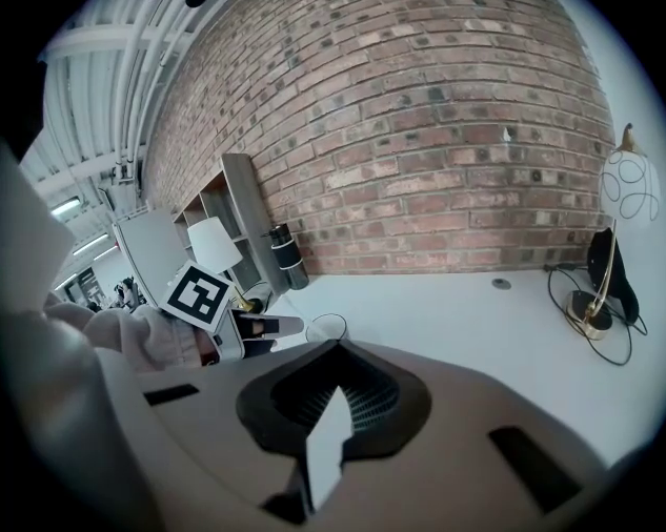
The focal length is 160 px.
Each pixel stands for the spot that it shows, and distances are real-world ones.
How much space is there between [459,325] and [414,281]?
20.2 cm

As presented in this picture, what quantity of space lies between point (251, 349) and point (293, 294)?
418 millimetres

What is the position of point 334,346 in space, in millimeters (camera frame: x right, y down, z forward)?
(0, 52, 97)

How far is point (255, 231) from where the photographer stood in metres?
0.58

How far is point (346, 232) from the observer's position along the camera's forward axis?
0.54m

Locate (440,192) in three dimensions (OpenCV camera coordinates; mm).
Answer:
(287, -197, 357)

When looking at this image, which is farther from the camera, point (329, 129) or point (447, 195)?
point (329, 129)

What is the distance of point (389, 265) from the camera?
52.7cm

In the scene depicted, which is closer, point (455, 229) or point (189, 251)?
point (455, 229)

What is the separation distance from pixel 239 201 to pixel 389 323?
2.081ft

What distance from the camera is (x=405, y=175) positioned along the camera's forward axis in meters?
0.38

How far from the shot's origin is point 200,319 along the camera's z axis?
0.434 feet

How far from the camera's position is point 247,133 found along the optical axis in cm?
49.2

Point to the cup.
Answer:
[324,329]

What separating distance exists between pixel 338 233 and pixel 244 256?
54.5 centimetres

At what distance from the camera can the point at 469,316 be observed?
0.30 meters

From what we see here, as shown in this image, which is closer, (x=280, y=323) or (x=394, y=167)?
(x=280, y=323)

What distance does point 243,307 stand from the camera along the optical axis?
22.23 inches
